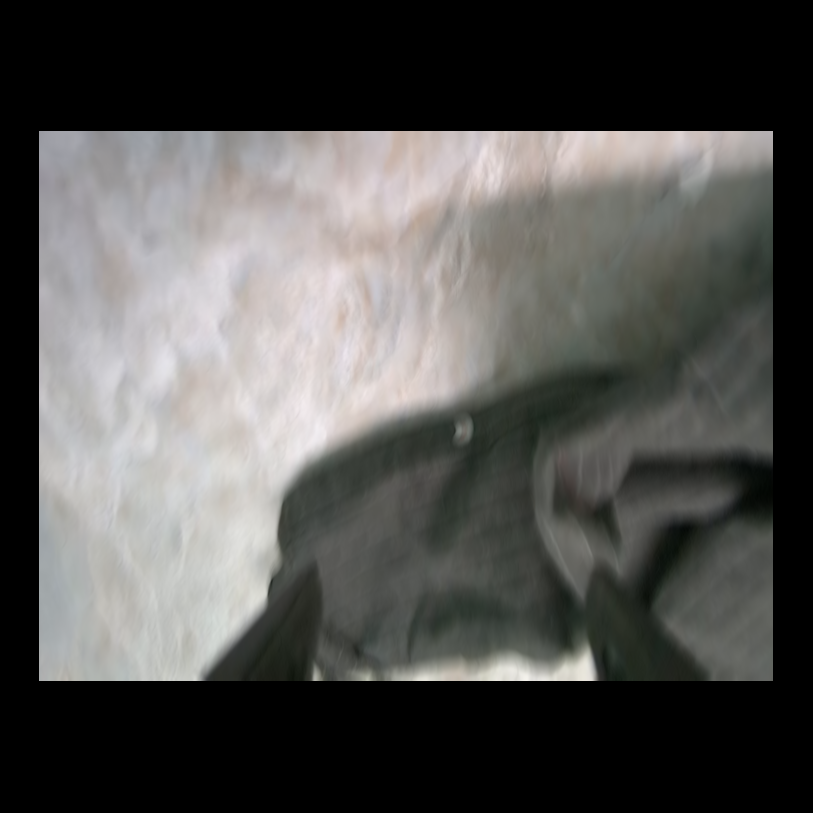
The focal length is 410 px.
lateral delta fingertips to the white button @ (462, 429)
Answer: 0.3in right.
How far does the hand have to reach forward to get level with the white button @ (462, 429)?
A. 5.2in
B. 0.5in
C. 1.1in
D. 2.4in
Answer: A
